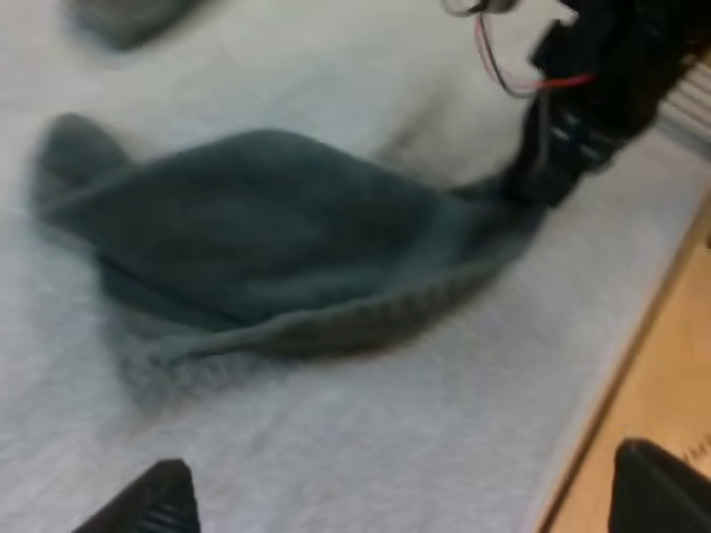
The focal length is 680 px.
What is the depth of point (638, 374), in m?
0.405
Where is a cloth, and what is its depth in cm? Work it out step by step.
Position in the image: (270, 241)
Edges: (69, 231), (504, 264)
Apparent span = sqrt((504 - 69)^2 + (264 - 231)^2) = 436 px
Physical span ≈ 25.5 cm
Distance = focal length * physical span / apparent span = 680 * 25.5 / 436 = 39.8 cm
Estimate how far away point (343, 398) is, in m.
0.365
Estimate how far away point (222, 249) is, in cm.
38.3
